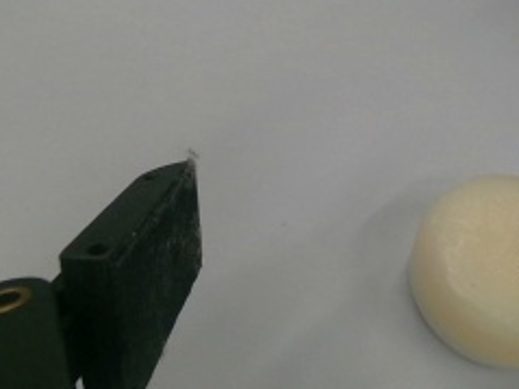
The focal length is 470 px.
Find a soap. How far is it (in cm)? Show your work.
Pixel: (491, 314)
Edges: (455, 189), (513, 367)
Apparent span = √((513 − 455)² + (367 − 189)²) = 187 px
Actual span ≈ 6.1 cm
Distance = focal length × actual span ÷ apparent span = 470 × 6.1 ÷ 187 = 15.3 cm
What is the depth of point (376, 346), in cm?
17.1
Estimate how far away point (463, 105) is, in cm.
24.7
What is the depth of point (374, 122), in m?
0.24
